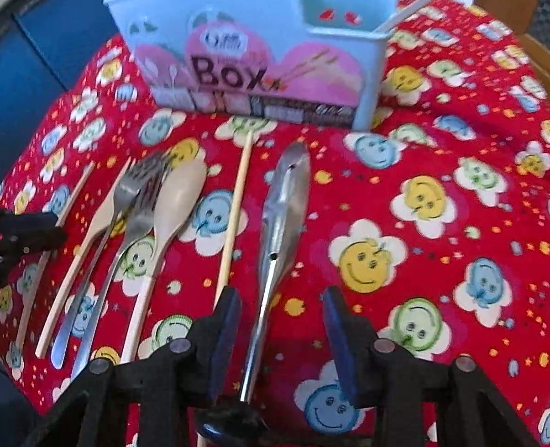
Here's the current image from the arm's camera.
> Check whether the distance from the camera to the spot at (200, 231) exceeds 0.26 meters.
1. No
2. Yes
1. No
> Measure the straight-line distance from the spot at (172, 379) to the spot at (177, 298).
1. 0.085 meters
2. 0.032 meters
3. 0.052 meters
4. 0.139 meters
1. 0.085 meters
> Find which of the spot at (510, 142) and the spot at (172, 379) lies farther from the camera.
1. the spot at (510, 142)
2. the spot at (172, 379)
1. the spot at (510, 142)
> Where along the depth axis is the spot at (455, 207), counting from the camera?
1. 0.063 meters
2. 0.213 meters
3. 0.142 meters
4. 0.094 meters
3. 0.142 meters
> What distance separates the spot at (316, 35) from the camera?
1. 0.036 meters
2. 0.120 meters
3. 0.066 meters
2. 0.120 meters
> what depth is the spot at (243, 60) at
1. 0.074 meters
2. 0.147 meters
2. 0.147 meters
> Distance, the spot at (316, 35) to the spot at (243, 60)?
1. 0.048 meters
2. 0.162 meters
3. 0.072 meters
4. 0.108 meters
1. 0.048 meters
